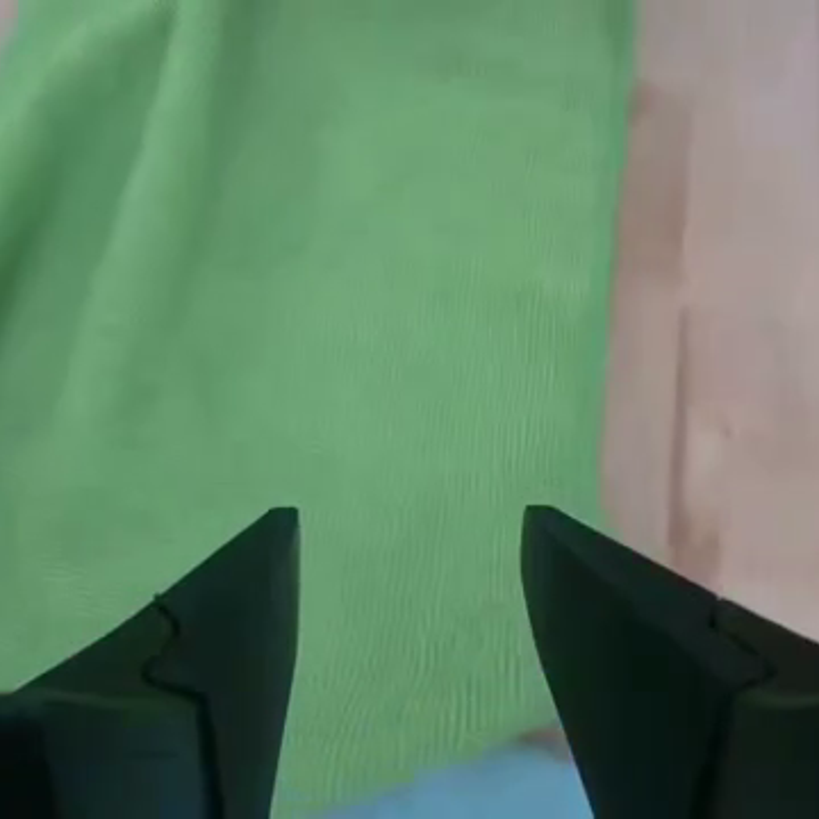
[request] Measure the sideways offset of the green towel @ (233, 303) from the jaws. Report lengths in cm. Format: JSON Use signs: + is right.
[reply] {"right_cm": -4.7}
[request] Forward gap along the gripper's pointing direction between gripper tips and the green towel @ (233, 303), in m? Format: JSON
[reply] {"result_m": 0.138}
